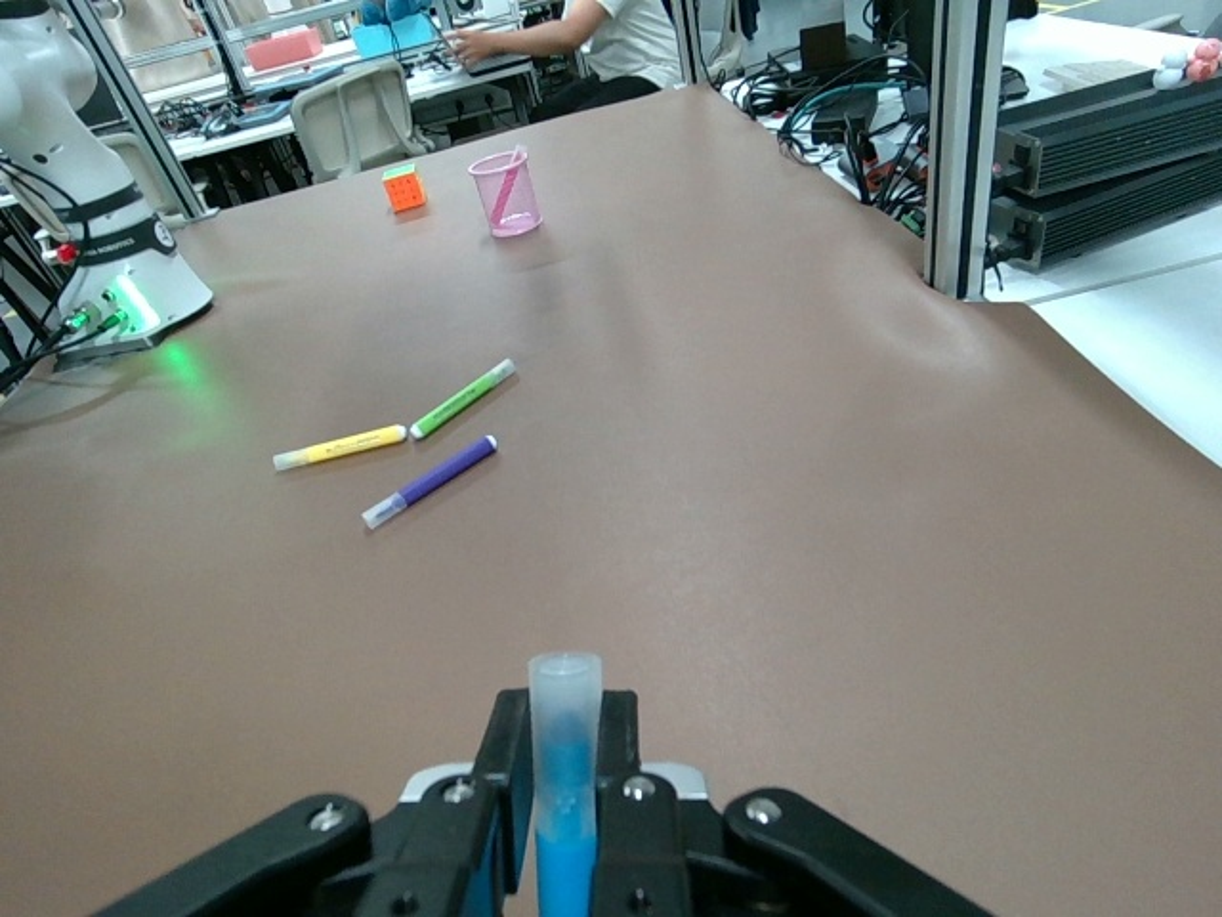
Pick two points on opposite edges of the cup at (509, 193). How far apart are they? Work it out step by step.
Real size ≈ 7.9 cm
Edges: (481, 203), (532, 186)
Size in the image = √((532 − 481)² + (203 − 186)²) = 54 px
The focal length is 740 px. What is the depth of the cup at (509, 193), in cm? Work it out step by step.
Depth = focal length × real size / size in the image = 740 × 7.9 / 54 = 108.3 cm
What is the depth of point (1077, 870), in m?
0.318
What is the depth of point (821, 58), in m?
1.354
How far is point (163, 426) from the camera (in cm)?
84.2
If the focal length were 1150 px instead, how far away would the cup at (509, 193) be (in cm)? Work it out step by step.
Depth = focal length × real size / size in the image = 1150 × 7.9 / 54 = 168.2 cm
